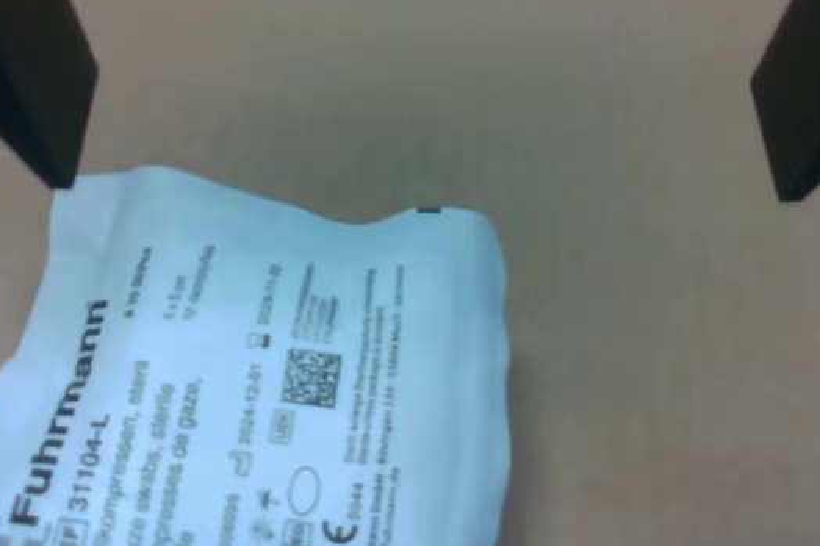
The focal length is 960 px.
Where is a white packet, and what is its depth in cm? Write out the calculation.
Pixel: (248, 377)
Edge pixels: (5, 364), (506, 364)
Size in pixels = 506 - 5 = 501 px
True size ≈ 8.2 cm
Depth = focal length × true size / size in pixels = 960 × 8.2 / 501 = 15.7 cm
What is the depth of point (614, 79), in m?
0.22
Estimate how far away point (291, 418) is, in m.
0.14
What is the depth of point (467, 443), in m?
0.14
